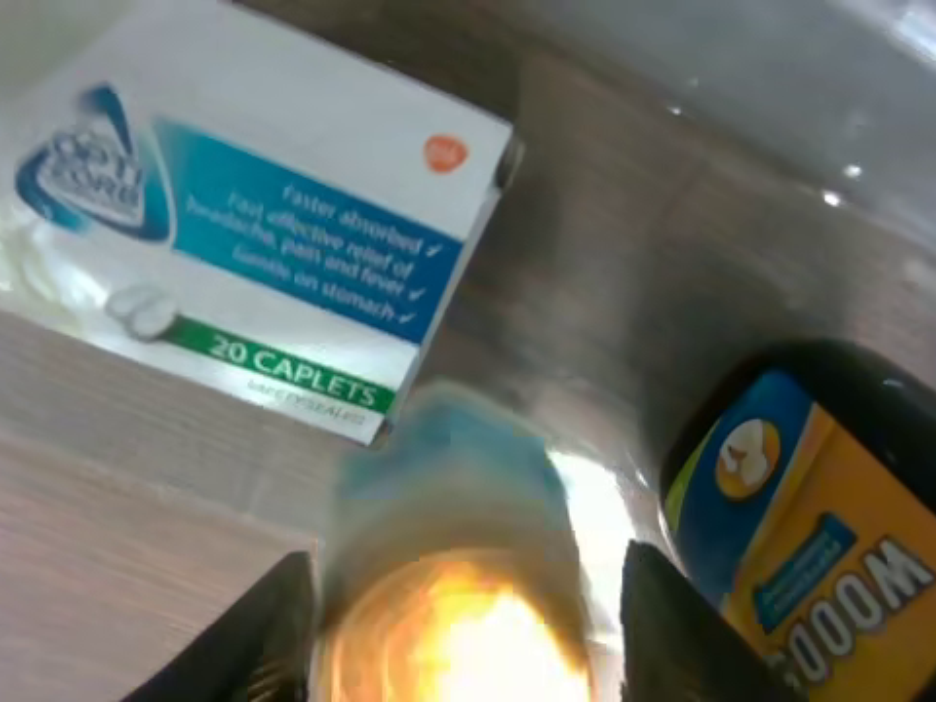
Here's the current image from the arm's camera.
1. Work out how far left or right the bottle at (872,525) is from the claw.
Approximately 5.5 cm to the right.
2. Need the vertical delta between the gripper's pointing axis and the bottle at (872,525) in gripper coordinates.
1.8 cm up in the wrist view.
